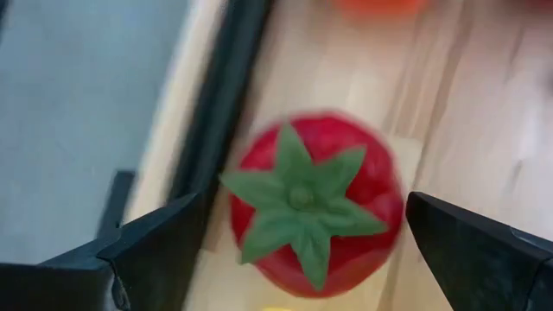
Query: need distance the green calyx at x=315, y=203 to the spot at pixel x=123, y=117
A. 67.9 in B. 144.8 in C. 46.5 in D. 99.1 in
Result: C. 46.5 in
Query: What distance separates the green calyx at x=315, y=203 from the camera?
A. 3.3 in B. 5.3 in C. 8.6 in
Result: A. 3.3 in
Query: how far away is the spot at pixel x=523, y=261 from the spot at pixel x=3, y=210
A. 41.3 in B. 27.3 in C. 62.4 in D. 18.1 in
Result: C. 62.4 in
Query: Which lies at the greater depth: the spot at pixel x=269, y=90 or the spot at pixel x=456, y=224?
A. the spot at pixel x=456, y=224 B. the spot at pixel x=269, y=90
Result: B. the spot at pixel x=269, y=90
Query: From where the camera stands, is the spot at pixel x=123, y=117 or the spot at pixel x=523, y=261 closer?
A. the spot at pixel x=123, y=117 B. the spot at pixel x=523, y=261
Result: B. the spot at pixel x=523, y=261
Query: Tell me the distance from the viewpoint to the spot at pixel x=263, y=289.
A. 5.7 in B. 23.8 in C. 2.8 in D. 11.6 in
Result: A. 5.7 in
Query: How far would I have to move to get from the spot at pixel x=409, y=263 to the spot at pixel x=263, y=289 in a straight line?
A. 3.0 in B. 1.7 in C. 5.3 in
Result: A. 3.0 in
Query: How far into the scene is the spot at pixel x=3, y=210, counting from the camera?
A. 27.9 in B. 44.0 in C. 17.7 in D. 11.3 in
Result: B. 44.0 in
